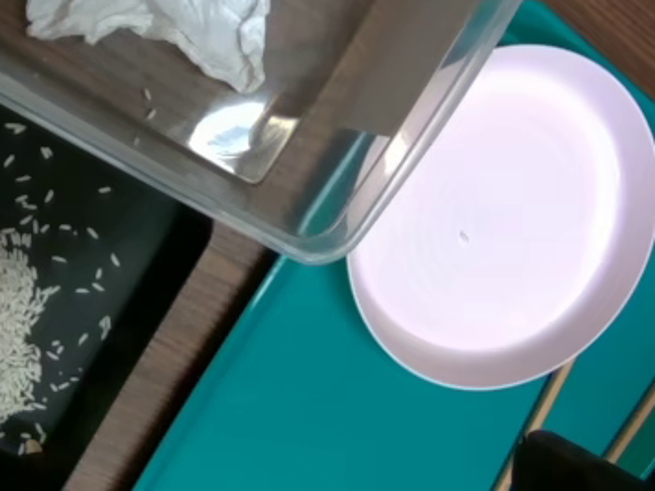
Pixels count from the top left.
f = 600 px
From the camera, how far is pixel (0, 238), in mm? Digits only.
263
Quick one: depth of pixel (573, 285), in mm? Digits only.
383
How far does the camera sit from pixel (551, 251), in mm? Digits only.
373
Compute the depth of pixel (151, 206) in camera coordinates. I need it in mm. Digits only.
286
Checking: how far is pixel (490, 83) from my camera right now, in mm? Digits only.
332
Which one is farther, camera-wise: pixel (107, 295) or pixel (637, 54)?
pixel (637, 54)
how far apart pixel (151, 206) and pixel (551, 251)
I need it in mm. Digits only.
233
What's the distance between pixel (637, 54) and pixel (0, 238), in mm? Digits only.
360
